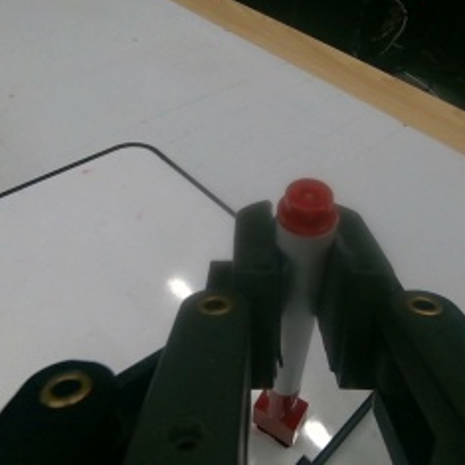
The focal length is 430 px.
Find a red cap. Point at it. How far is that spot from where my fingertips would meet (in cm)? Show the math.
Where the fingertips would meet: pixel (292, 252), depth ~ 11.2 cm
Red cap: pixel (307, 212), depth ~ 8.3 cm
Ahead = object depth - fingertip depth = 8.3 - 11.2 = -2.9 cm
Right of the fingertips ~ 0.1 cm
Down from the fingertips ~ -0.9 cm
Distance = sqrt(ahead**2 + right**2 + down**2) = sqrt((-2.9)**2 + 0.1**2 + (-0.9)**2) = 3.0 cm
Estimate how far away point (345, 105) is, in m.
0.34
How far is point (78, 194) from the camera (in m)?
0.24
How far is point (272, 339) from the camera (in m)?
0.08
